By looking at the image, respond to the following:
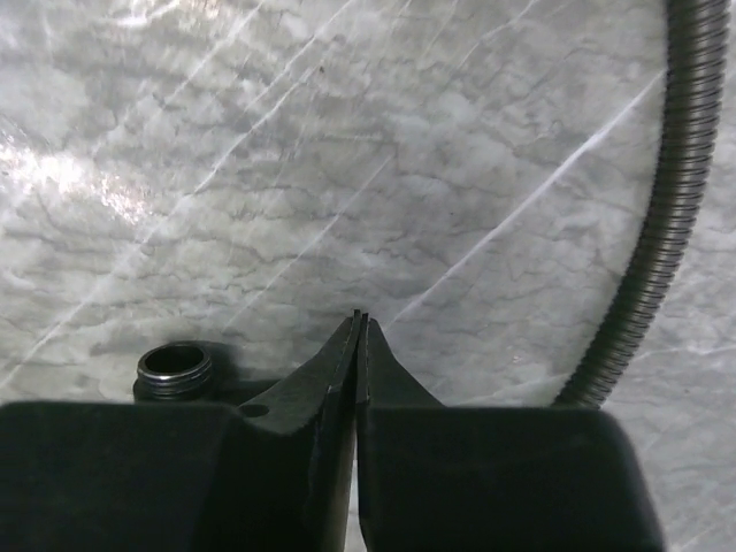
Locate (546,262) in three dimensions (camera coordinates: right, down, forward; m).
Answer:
(0.060, -0.004, 0.159)

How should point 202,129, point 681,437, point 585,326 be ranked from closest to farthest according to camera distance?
1. point 202,129
2. point 585,326
3. point 681,437

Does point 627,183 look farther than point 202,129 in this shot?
Yes

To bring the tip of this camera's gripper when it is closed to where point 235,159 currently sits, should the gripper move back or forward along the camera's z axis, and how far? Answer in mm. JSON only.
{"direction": "back", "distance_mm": 25}

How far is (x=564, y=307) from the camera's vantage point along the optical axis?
168mm

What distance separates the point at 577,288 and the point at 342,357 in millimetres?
101

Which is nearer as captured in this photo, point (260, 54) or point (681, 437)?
point (260, 54)

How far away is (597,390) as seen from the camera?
175mm

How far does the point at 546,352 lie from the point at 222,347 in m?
0.119

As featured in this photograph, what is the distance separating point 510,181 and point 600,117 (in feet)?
0.115

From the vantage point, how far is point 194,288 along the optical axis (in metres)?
0.135

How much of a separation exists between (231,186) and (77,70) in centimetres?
4.5

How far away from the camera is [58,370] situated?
136 mm

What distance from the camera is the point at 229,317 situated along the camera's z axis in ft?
0.464

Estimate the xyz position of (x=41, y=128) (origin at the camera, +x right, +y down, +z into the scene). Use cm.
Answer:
(-8.4, -3.6, 11.2)

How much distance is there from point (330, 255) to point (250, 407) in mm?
69

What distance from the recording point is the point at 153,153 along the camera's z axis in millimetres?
119

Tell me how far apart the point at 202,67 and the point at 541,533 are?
0.123m

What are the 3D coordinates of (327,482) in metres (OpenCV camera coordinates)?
(-0.009, 0.037, 0.081)

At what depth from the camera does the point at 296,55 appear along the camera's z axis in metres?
0.118

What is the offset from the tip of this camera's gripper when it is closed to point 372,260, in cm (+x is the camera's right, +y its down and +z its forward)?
(0.4, -2.3, -0.5)

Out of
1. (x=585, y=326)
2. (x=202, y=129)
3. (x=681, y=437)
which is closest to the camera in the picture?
(x=202, y=129)

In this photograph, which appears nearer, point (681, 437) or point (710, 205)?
point (710, 205)

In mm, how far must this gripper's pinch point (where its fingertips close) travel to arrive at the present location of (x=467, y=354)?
44

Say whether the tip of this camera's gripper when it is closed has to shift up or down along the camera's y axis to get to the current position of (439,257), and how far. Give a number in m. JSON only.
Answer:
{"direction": "up", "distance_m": 0.024}

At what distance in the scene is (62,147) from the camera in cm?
11.4

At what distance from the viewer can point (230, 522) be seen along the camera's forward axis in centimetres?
4.0
